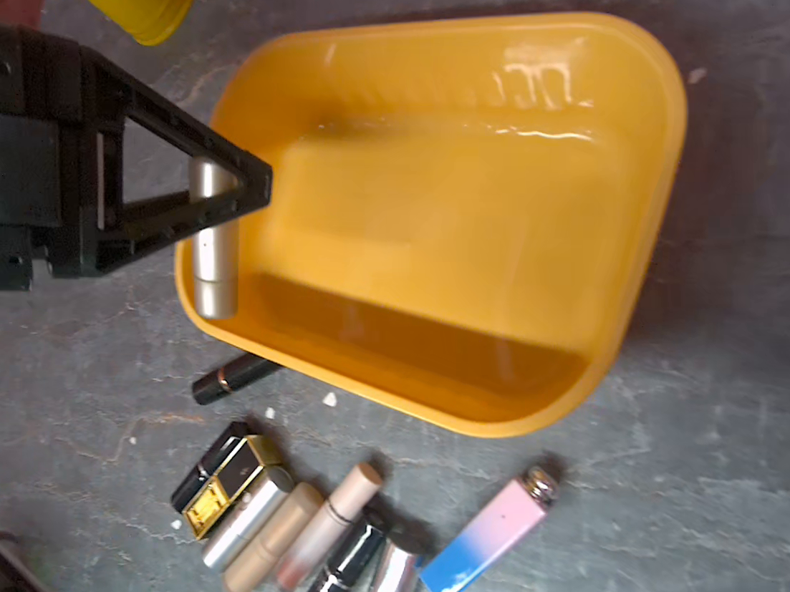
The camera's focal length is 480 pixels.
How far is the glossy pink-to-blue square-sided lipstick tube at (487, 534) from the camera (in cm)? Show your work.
Physical size ≈ 8.0 cm
Opposite edges: (427, 587), (551, 478)
Size in pixels = √((551 − 427)² + (587 − 478)²) = 165 px
Distance from the camera = focal length × physical size / size in pixels = 480 × 8.0 / 165 = 23.3 cm
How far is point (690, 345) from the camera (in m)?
0.22
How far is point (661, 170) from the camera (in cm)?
17.2
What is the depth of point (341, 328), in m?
0.31
